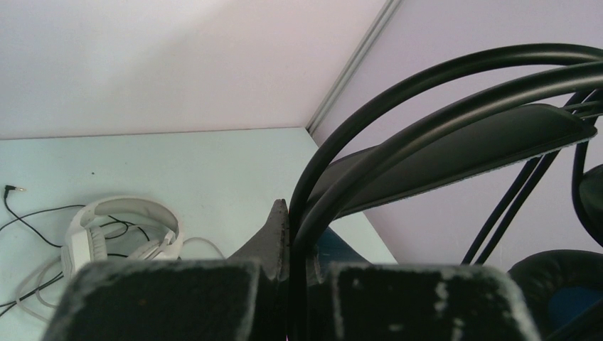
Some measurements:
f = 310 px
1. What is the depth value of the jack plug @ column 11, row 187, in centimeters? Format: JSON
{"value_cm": 54.5}
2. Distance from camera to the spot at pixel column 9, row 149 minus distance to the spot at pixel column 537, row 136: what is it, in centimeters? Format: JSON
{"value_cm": 50.0}
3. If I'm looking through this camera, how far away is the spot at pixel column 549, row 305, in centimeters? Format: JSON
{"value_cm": 16.3}
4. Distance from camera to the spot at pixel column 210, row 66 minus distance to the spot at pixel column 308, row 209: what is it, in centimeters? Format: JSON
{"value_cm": 59.7}
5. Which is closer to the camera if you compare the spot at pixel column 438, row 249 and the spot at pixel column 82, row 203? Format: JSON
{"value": "spot at pixel column 82, row 203"}
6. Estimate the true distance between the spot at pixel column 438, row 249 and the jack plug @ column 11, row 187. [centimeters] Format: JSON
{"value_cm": 96.4}
